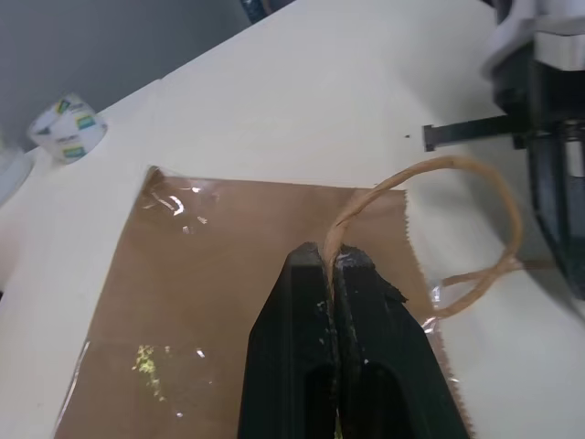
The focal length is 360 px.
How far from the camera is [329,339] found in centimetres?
6.1

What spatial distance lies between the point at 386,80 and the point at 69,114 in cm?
43.3

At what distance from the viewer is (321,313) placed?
66 mm

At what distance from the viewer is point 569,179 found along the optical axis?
132 millimetres

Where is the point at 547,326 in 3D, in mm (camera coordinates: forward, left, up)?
(152, -107, -44)

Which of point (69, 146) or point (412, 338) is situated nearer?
point (412, 338)

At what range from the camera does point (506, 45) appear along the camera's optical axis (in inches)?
5.65

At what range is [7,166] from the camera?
547 millimetres

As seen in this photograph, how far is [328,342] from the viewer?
0.199 feet

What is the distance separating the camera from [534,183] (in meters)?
0.144

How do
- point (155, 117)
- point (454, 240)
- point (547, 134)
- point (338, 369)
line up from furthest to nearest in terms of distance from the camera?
1. point (155, 117)
2. point (454, 240)
3. point (547, 134)
4. point (338, 369)

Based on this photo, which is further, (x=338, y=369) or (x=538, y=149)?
(x=538, y=149)

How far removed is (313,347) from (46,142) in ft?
1.891

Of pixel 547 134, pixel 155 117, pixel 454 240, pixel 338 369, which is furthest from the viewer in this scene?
pixel 155 117

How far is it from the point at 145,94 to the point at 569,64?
571 millimetres

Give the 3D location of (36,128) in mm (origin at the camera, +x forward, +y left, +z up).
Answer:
(521, 377, 137)

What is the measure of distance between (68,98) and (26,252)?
0.251m

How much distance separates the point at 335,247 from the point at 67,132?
53.2 cm

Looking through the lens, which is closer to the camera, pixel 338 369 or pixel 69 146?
pixel 338 369

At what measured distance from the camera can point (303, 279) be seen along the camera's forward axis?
0.075 metres

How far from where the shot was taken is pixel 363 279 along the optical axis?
75 millimetres

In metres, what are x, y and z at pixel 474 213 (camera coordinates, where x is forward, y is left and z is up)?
(0.198, -0.099, 0.005)

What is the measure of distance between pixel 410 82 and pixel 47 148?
0.498 m
